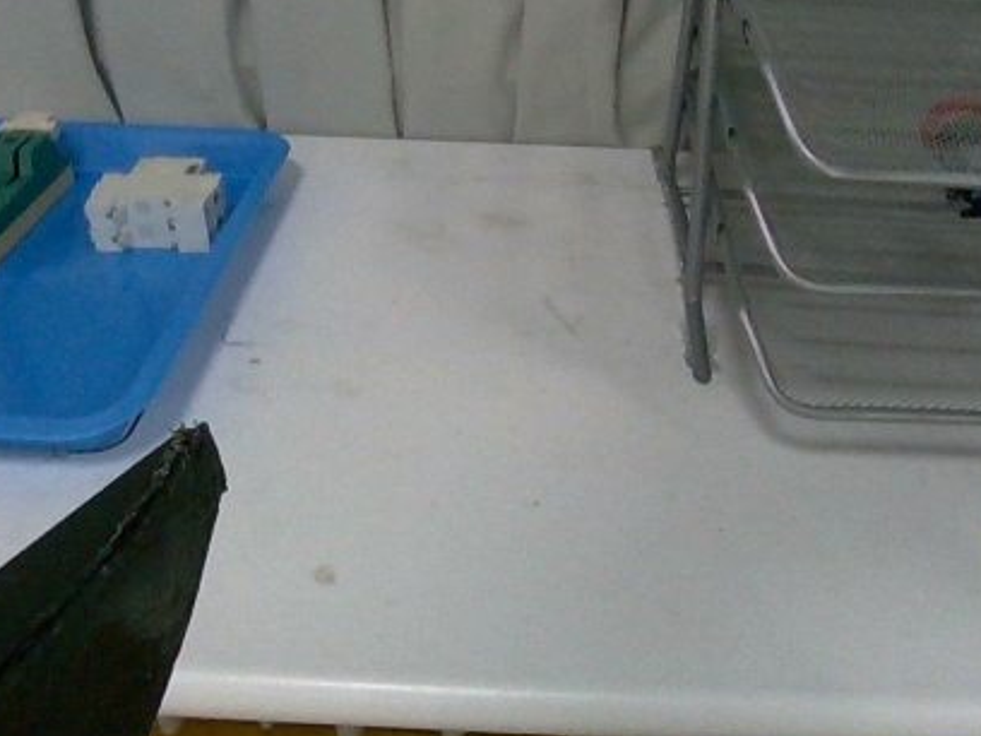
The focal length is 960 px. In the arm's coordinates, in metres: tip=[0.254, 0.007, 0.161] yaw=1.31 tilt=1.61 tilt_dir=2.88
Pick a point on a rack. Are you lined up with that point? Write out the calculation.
Rack: pixel (710, 80)
Going straight down, the gripper lands: below the picture
Gap right in the picture ≈ 0.101 m
Gap up in the picture ≈ 0.396 m
Picture right, in the arm's axes = (cos(yaw), sin(yaw)) = (cos(1.31), sin(1.31)) = (0.258, 0.966)
Picture up, in the arm's axes = (-sin(yaw), cos(yaw)) = (-0.966, 0.258)
Move = gap right × picture right + gap up × picture up = 0.101 × (0.258, 0.966) + 0.396 × (-0.966, 0.258) = (-0.356, 0.200) m
Goal = tip + move = (0.254, 0.007) + (-0.356, 0.200) = (-0.102, 0.207) m
Distance to move = √((-0.356)² + 0.200²) = 0.408 m
Lined up (within 0.02 m)? 0.408 ≥ 0.02, so no
